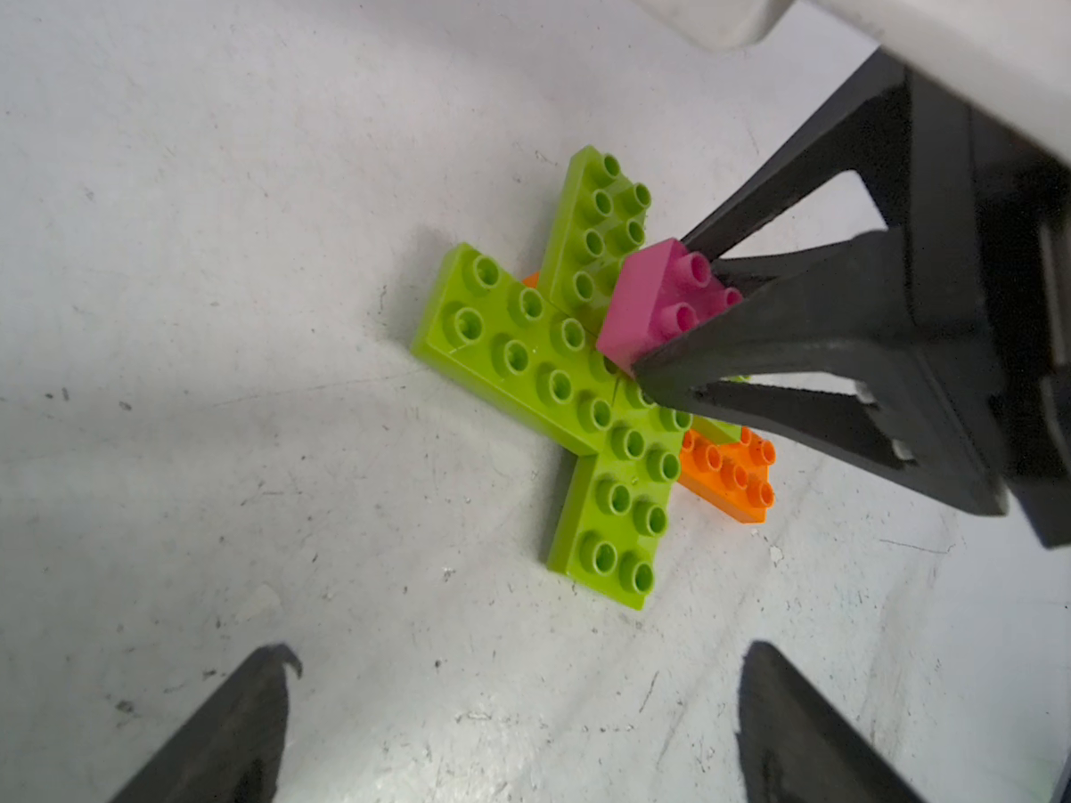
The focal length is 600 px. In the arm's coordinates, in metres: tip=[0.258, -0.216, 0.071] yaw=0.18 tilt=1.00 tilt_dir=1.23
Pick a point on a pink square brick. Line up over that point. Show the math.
Pink square brick: pixel (666, 297)
Spot straight below the gripper: (336, 634)
Error right in the image ≈ 0.066 m
Error up in the image ≈ 0.076 m
Image right, in the arm's axes = (cos(yaw), sin(yaw)) = (cos(0.18), sin(0.18)) = (0.984, 0.179)
Image up, in the arm's axes = (-sin(yaw), cos(yaw)) = (-0.179, 0.984)
Move = error right * image right + error up * image up = 0.066 * (0.984, 0.179) + 0.076 * (-0.179, 0.984) = (0.051, 0.087) m
Goal = tip + move = (0.258, -0.216) + (0.051, 0.087) = (0.309, -0.129) m
Length of the move = sqrt(0.051^2 + 0.087^2) = 0.101 m
Already lined up (within 0.02 m)? 0.101 >= 0.02, so no
